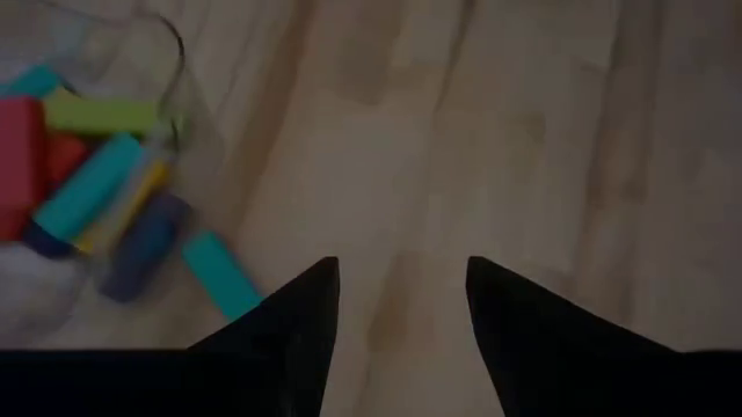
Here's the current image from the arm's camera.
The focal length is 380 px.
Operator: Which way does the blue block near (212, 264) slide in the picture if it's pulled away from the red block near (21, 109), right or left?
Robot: Right
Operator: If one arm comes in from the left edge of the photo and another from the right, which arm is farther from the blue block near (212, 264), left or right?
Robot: Right
